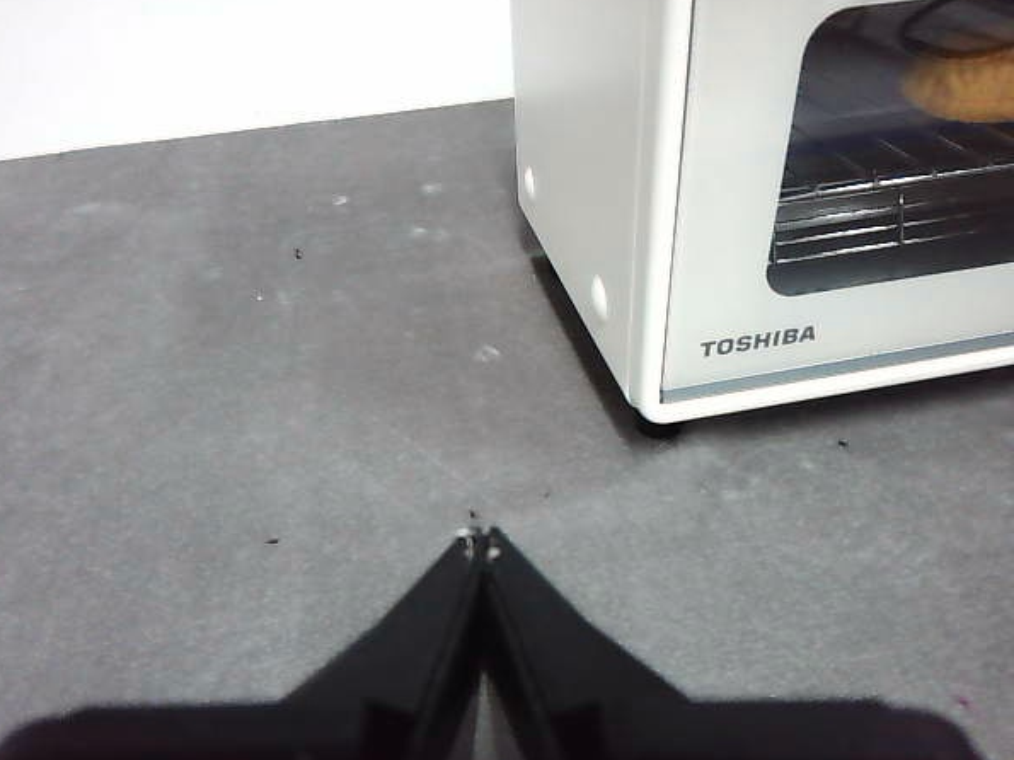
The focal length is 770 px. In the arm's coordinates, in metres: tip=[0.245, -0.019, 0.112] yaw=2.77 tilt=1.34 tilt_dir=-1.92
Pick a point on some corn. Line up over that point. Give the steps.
Corn: at (962, 84)
Spot straight below the gripper: below the picture
Error right in the picture ≈ 0.155 m
Error up in the picture ≈ 0.176 m
Picture right, in the arm's axes = (cos(yaw), sin(yaw)) = (cos(2.77), sin(2.77)) = (-0.932, 0.363)
Picture up, in the arm's axes = (-sin(yaw), cos(yaw)) = (-0.363, -0.932)
Move = error right · picture right + error up · picture up = 0.155 · (-0.932, 0.363) + 0.176 · (-0.363, -0.932) = (-0.208, -0.108) m
New position = tip + move = (0.245, -0.019) + (-0.208, -0.108) = (0.037, -0.127) m
Length of the move = √((-0.208)² + (-0.108)²) = 0.234 m
Lined up before moving (within 0.02 m)? 0.234 ≥ 0.02, so no
